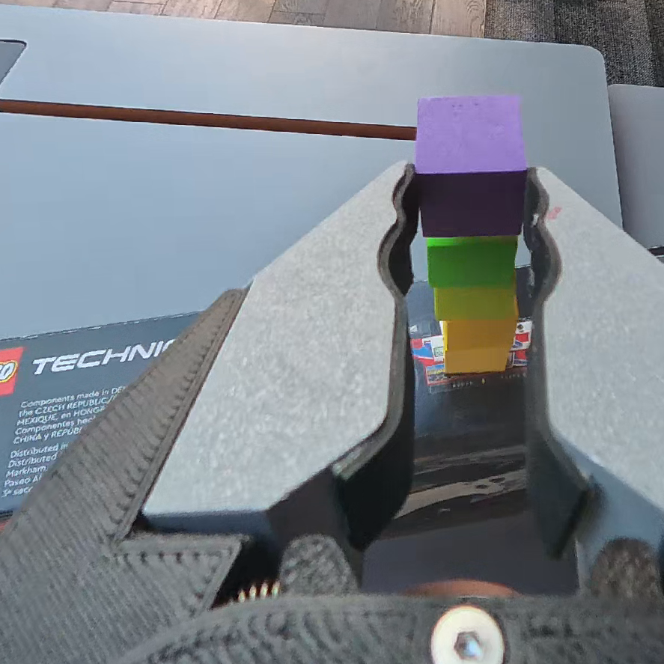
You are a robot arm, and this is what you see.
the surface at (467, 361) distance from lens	234 mm
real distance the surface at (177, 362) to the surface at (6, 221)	644 mm
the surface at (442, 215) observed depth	142 mm
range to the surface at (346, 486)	73 mm
